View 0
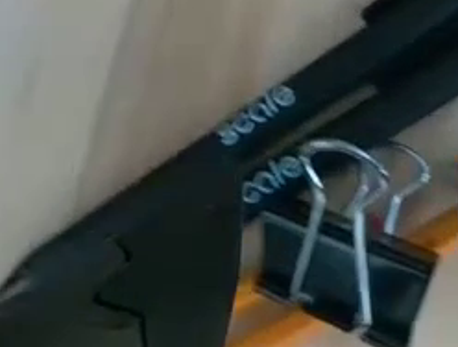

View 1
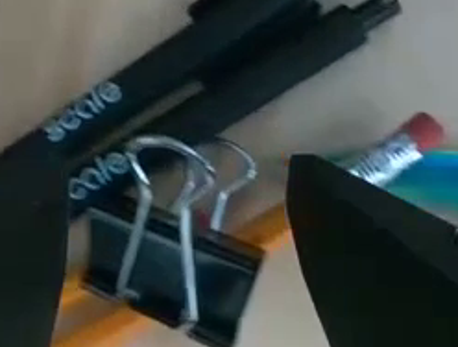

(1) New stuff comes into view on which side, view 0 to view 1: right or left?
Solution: right
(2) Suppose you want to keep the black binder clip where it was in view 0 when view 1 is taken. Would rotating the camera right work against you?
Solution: yes
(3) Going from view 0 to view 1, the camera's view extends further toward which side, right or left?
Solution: right
